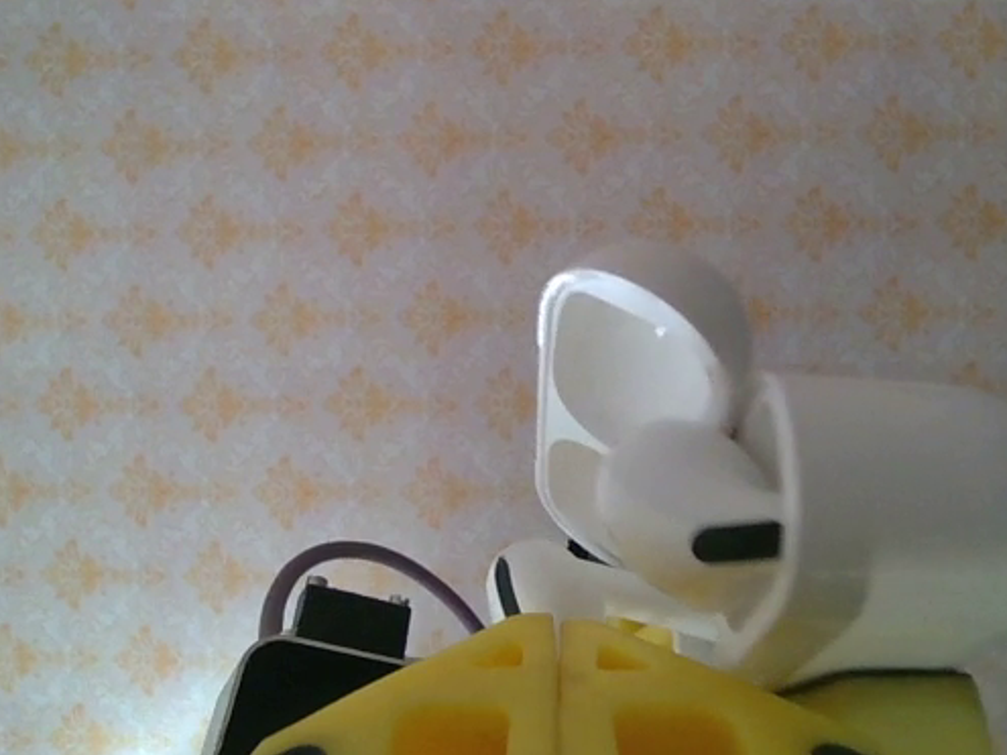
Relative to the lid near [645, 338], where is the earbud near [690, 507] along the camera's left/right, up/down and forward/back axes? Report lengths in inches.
right by 0.1 inches, then down by 0.6 inches, then back by 0.5 inches
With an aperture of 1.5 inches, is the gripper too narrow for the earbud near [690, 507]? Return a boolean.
false
